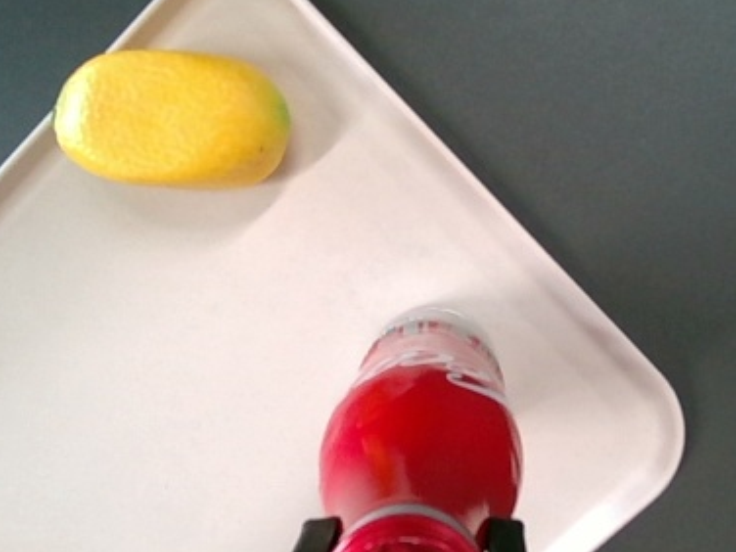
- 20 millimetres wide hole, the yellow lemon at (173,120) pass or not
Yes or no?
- No.
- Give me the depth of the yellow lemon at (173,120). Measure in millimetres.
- About 252 millimetres.
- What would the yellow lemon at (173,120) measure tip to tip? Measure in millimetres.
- About 80 millimetres.
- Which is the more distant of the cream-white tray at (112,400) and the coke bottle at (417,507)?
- The cream-white tray.
